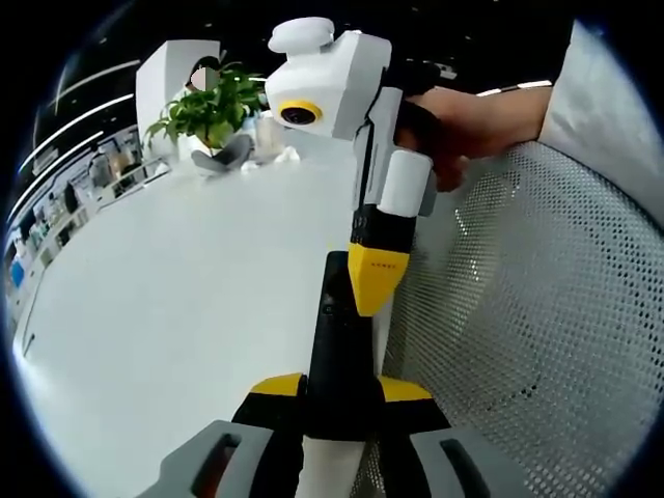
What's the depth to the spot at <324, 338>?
Roughly 0.122 meters from the viewpoint.
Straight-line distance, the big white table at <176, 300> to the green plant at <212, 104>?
My estimate is 0.532 meters.
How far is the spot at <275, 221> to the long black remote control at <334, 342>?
Best guess: 0.201 meters.
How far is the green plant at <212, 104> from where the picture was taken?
Estimated at 0.373 meters.
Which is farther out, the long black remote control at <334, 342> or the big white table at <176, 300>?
The more distant is the big white table.
